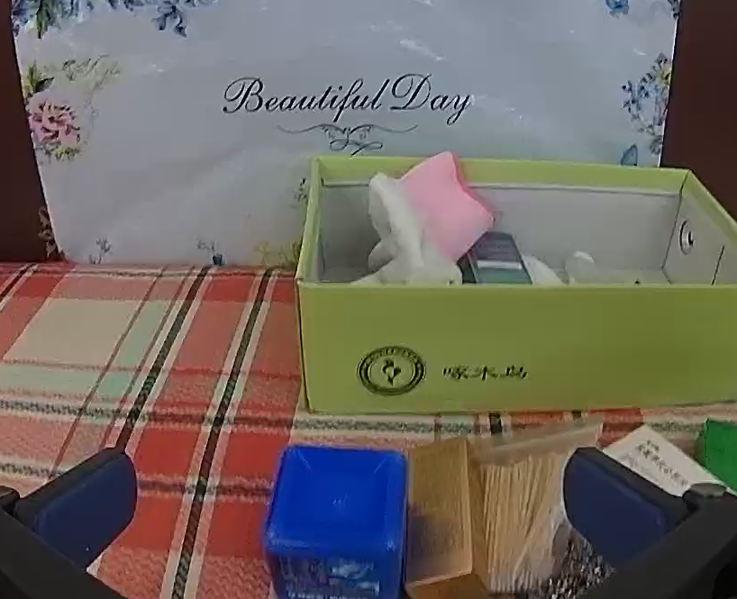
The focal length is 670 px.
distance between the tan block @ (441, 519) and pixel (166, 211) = 33.5 centimetres.
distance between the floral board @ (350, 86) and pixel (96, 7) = 19.2 centimetres.
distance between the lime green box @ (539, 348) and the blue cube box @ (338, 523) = 15.5 centimetres.
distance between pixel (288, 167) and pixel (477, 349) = 21.8 centimetres.
